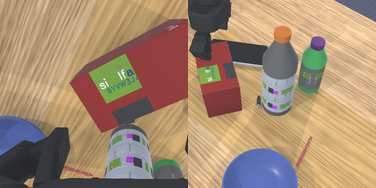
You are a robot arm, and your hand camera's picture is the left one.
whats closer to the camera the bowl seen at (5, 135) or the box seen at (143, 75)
The box
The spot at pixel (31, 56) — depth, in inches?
11.6in
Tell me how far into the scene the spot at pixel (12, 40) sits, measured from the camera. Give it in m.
0.291m
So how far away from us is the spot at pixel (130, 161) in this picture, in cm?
22.9cm
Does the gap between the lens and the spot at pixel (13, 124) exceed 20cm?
Yes
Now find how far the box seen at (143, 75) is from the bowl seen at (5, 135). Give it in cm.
30.0cm
